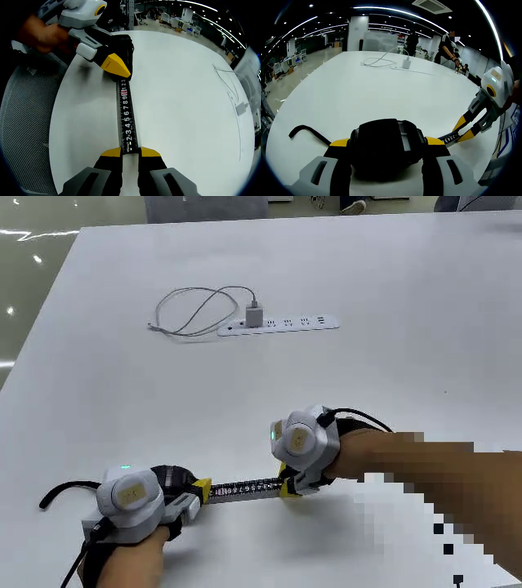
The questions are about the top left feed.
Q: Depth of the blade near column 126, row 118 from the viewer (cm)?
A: 12.3 cm.
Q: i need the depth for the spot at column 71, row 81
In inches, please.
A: 7.5 in.
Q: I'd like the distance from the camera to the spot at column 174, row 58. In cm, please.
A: 22.2 cm.
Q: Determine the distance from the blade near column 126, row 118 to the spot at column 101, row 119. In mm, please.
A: 50 mm.
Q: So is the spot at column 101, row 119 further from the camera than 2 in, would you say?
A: Yep.
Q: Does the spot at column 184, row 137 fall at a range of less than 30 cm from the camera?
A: Yep.
